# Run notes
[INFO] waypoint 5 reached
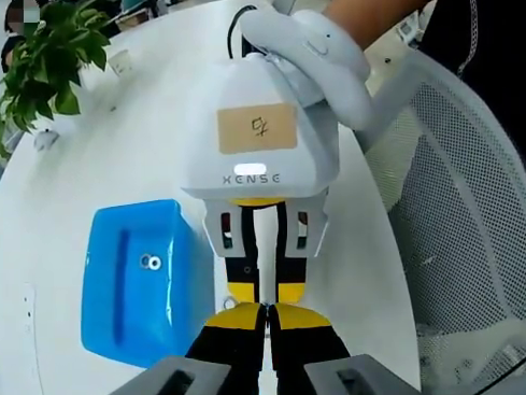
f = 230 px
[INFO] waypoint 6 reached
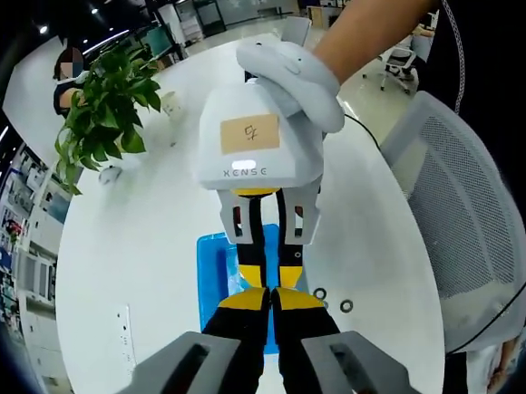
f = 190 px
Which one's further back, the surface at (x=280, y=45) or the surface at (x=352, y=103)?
the surface at (x=352, y=103)
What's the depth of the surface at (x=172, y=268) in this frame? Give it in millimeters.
306 millimeters
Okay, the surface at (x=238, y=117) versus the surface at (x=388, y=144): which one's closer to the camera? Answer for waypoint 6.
the surface at (x=238, y=117)
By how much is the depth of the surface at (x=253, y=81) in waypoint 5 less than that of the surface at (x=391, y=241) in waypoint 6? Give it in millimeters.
174 millimeters
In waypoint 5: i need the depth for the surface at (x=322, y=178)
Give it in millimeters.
76 millimeters
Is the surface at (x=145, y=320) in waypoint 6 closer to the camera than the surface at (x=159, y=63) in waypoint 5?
yes
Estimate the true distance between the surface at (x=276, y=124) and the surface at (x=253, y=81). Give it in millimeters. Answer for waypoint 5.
18 millimeters
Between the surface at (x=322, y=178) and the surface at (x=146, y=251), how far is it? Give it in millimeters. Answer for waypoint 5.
245 millimeters
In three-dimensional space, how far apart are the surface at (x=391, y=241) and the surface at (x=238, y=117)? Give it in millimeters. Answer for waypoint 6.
288 millimeters
